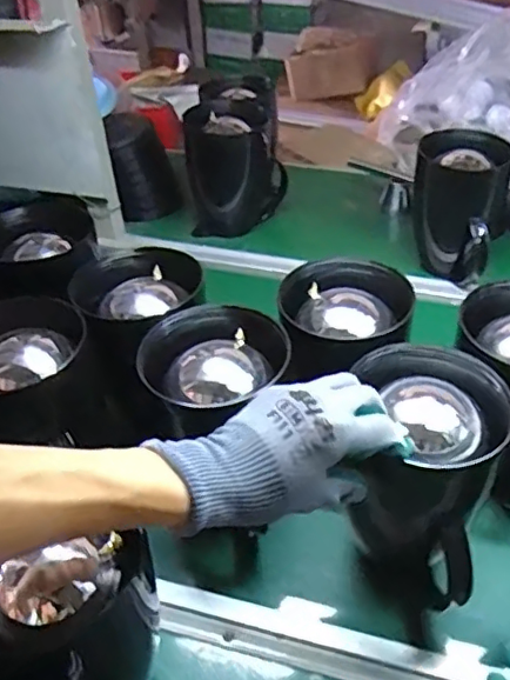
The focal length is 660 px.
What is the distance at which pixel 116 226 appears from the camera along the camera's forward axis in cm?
108.3

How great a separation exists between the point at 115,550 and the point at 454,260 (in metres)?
0.67

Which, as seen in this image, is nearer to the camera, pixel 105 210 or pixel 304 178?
pixel 105 210

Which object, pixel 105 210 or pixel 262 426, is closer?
pixel 262 426

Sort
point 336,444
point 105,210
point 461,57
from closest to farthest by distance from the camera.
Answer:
point 336,444
point 105,210
point 461,57

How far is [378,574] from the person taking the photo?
0.62 meters

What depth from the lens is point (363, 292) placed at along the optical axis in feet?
2.11

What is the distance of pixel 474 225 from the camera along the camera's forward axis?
2.819 feet

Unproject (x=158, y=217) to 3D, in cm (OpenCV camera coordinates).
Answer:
(-16.0, -20.5, 110.8)

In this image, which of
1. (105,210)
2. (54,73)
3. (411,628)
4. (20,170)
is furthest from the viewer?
(20,170)

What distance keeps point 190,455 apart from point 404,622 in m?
0.30

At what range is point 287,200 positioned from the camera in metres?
1.12

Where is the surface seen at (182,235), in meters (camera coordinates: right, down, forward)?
(-0.120, -0.174, 1.112)

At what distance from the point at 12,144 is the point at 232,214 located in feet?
1.21

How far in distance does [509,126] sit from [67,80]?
3.819ft

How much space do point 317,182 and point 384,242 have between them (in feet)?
0.54

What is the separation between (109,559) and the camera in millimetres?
448

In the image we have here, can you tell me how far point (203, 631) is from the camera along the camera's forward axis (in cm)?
55.8

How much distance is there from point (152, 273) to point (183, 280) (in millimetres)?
37

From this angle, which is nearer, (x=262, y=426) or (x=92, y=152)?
(x=262, y=426)

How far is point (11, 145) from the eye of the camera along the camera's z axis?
1.09 m

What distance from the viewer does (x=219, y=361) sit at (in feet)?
1.91

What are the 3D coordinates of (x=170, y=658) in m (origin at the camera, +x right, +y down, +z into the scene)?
(-0.067, 0.255, 0.537)
